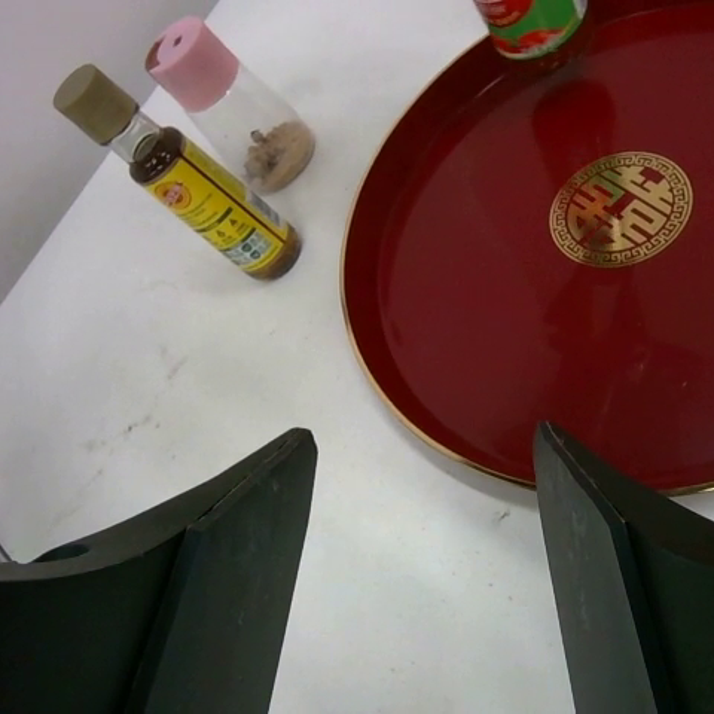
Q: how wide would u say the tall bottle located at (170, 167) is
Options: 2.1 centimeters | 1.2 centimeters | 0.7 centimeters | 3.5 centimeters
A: 3.5 centimeters
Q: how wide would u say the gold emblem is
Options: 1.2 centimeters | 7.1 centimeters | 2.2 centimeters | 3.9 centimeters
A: 7.1 centimeters
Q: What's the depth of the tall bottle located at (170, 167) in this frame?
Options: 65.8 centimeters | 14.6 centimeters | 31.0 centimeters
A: 31.0 centimeters
